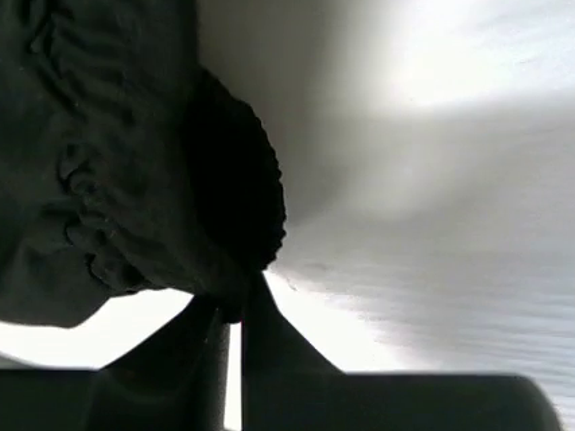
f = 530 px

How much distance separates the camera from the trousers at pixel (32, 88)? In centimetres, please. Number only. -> 14.3
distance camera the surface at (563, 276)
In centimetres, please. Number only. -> 11.0
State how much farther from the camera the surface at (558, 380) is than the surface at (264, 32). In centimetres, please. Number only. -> 2.5
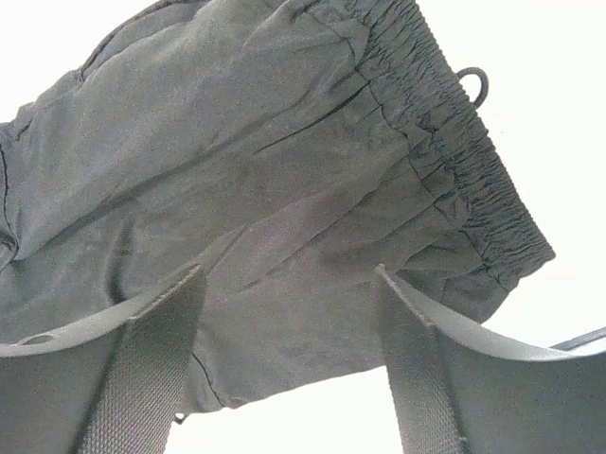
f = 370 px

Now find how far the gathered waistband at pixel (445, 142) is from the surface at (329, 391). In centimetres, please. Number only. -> 27.2
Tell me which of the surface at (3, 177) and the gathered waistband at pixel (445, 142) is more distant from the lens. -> surface at (3, 177)
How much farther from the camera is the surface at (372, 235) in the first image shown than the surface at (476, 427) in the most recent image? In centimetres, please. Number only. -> 6.1
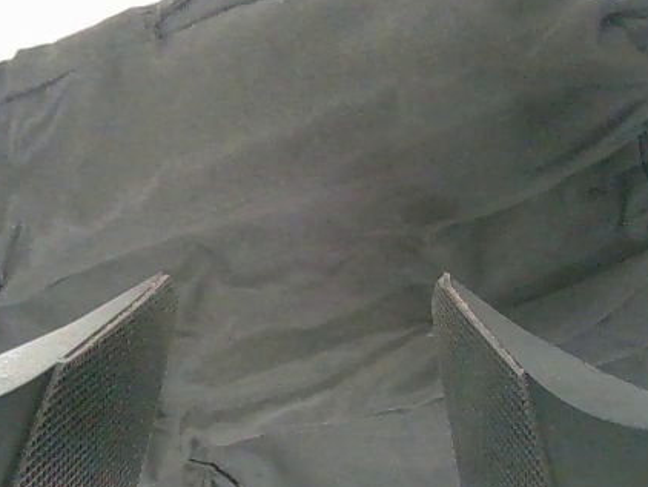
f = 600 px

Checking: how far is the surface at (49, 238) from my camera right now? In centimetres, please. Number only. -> 26.6
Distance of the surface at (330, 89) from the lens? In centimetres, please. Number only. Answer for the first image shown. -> 10.7
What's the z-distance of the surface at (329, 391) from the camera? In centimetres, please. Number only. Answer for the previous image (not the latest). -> 37.5
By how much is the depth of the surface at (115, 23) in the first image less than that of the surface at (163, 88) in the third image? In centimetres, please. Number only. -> 12.0
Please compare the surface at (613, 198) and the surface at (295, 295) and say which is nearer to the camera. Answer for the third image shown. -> surface at (613, 198)
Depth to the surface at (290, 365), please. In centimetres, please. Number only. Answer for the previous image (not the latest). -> 35.9
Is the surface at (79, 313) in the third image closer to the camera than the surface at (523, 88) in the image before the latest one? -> No.
